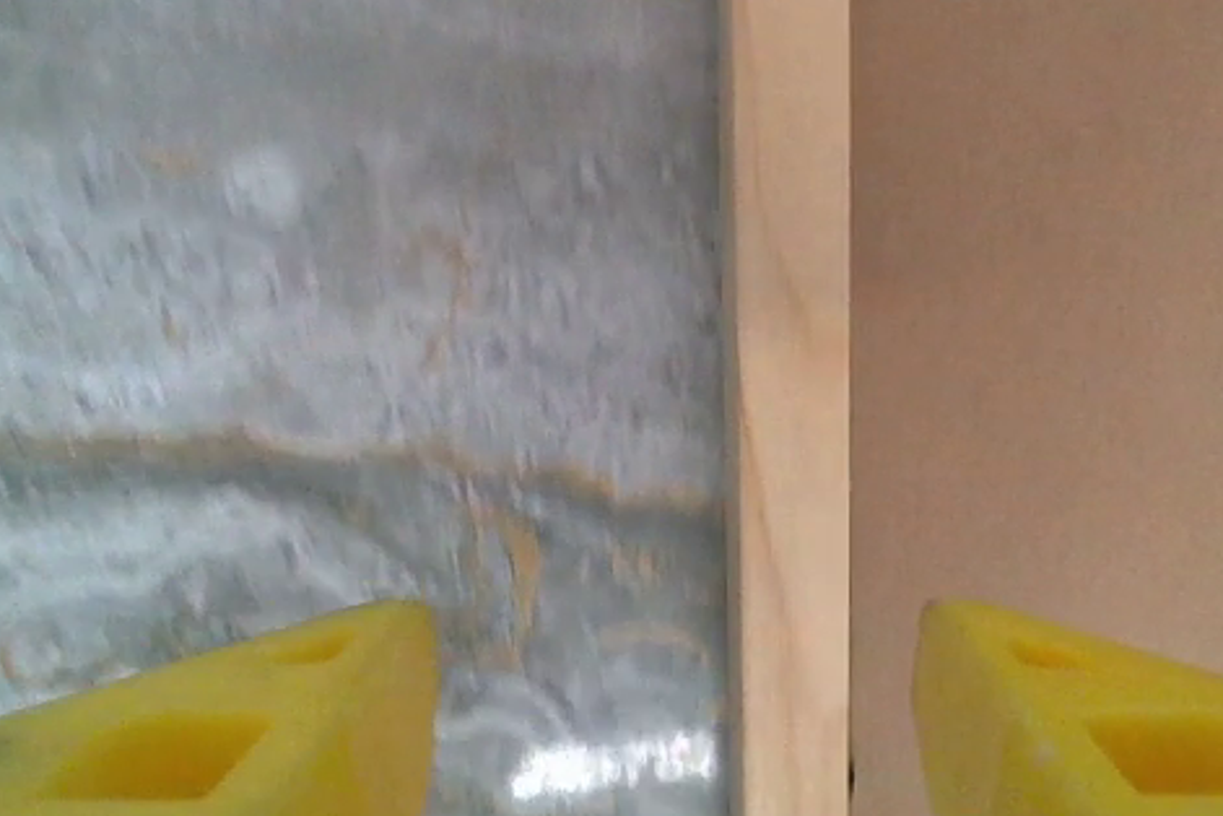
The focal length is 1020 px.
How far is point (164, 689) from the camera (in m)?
0.07
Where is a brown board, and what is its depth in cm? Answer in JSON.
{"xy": [1169, 172], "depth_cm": 15.0}
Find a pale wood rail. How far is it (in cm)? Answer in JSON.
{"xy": [782, 172], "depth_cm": 13.0}
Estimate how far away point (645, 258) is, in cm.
14.6
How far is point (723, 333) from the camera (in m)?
0.14
